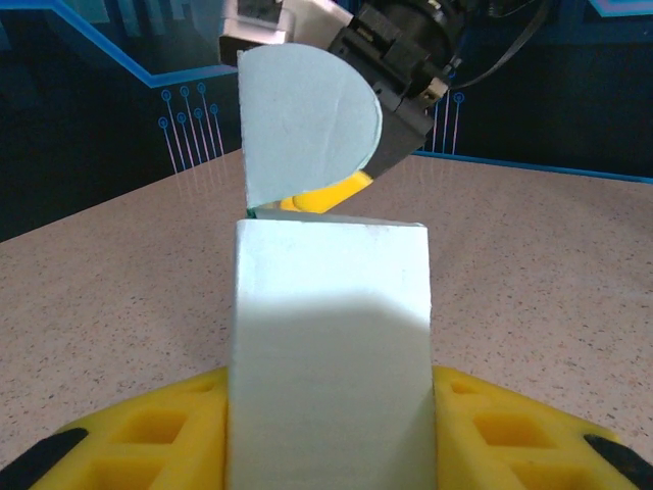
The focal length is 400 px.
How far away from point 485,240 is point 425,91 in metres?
0.252

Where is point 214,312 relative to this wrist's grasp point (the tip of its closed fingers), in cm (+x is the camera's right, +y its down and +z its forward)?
(-9.6, 2.4, 24.5)

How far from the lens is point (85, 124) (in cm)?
53.7

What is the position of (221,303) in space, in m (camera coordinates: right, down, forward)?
(-0.092, 0.052, 0.349)

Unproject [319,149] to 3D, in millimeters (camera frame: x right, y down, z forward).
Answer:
(-1, -19, 79)

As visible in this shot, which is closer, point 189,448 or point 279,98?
point 189,448

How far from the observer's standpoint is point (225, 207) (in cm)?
53.7

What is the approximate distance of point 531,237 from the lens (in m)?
0.421

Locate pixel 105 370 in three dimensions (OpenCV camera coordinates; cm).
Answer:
(-16.1, 9.2, 28.7)

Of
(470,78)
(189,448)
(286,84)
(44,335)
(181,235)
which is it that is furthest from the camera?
(470,78)

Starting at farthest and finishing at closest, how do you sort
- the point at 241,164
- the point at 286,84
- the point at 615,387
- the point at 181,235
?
1. the point at 241,164
2. the point at 181,235
3. the point at 615,387
4. the point at 286,84

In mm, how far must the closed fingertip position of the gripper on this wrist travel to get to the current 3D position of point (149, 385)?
227

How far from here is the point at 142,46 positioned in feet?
1.904

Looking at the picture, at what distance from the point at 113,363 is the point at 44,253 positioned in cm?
24.2

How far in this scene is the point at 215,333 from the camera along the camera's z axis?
1.037ft

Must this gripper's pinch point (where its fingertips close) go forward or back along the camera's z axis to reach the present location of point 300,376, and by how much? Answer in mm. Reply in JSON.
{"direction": "back", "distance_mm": 19}

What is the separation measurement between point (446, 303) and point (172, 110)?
0.541m

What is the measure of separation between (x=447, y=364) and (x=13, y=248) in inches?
19.64

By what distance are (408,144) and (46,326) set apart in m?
0.334

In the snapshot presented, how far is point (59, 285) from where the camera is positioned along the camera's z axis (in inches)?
15.31

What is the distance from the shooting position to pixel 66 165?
20.77 inches

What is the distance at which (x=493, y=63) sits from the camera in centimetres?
60.8

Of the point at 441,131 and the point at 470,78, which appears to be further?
the point at 441,131

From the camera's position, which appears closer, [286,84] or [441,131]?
[286,84]

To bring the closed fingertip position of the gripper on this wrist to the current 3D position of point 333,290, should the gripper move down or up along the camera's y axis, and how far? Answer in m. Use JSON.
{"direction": "up", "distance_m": 0.025}

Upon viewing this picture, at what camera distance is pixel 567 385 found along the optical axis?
9.94 inches

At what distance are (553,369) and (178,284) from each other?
0.321 meters
